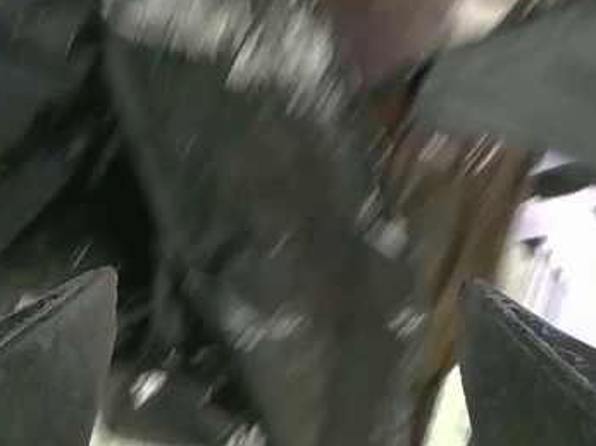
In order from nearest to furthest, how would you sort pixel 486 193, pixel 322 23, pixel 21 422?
1. pixel 21 422
2. pixel 322 23
3. pixel 486 193

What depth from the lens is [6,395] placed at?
0.10m

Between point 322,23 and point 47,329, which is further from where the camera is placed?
point 322,23

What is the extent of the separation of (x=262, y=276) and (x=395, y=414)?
6.5 cm

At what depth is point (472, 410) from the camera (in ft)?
0.43

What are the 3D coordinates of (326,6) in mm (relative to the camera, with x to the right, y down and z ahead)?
(7, -52, 159)

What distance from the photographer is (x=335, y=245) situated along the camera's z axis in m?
0.19

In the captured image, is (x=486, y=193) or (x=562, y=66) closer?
(x=562, y=66)

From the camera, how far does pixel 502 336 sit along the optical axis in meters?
0.11

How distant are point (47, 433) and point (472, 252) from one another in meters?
0.13

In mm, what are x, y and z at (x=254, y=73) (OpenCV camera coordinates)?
(-11, -36, 163)

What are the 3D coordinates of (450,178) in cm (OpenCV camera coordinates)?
(4.2, -1.2, 18.5)

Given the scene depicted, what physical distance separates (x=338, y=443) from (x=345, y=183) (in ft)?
0.32

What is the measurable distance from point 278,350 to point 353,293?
1.24 inches

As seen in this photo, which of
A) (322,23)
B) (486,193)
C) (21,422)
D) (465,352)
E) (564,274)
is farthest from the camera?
(564,274)

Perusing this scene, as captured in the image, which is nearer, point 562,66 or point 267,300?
point 562,66

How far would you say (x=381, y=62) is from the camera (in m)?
0.17

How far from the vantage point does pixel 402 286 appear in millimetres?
197

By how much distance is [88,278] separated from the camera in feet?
0.45

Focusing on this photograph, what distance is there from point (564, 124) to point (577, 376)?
0.326ft

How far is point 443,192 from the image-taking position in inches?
7.34

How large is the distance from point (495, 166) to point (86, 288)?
114 mm

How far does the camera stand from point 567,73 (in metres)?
0.16
